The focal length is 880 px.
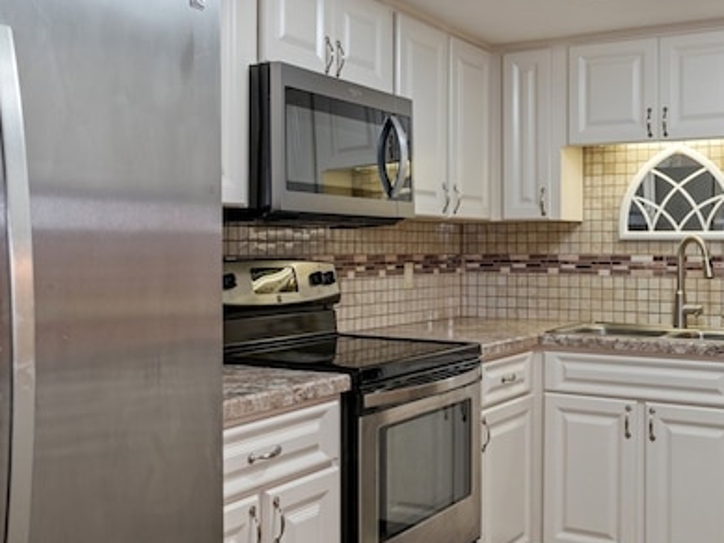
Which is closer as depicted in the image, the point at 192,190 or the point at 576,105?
the point at 192,190

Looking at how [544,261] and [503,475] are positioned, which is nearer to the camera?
[503,475]

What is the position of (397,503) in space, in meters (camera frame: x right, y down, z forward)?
(0.10, 0.62, 2.39)

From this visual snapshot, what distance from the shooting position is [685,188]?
3629 mm

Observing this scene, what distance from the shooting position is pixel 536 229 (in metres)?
3.99

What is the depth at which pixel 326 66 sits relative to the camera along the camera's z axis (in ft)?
8.80

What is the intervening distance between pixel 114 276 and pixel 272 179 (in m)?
1.10

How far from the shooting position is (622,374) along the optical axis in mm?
3164

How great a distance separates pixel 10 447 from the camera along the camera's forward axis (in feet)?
3.71

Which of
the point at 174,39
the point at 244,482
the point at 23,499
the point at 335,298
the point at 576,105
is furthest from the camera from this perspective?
the point at 576,105

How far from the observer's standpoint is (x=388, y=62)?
118 inches

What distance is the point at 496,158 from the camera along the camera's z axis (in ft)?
12.3

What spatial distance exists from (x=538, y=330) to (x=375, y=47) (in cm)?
128

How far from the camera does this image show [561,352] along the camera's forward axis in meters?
3.28

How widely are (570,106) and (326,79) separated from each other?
1.46m

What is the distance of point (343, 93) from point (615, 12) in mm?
1238

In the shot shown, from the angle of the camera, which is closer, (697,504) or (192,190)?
(192,190)

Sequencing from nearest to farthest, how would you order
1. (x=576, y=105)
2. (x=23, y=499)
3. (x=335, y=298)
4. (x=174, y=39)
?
(x=23, y=499)
(x=174, y=39)
(x=335, y=298)
(x=576, y=105)

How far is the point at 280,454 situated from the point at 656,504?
1722mm

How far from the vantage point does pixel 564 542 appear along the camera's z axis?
3.30m

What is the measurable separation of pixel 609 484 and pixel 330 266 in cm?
130

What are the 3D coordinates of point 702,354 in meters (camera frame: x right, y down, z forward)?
(1.17, 0.28, 3.01)

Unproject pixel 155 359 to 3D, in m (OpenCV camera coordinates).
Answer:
(-0.32, 0.14, 1.38)
